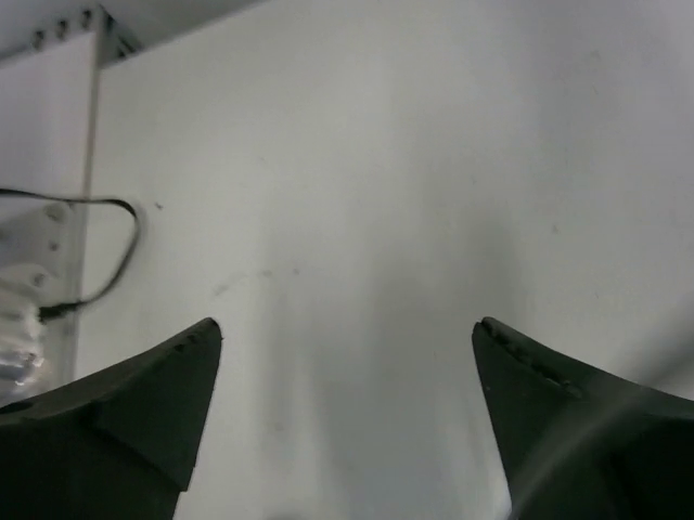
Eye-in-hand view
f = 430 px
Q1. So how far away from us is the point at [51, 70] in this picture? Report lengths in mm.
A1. 411 mm.

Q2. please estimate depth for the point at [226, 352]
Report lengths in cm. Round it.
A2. 26 cm.

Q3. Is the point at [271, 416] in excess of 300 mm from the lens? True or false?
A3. False.

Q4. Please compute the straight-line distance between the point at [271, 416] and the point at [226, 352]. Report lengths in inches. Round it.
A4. 2 in.

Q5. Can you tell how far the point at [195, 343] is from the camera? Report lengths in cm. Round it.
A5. 12 cm.

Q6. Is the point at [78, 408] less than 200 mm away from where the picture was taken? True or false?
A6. True.

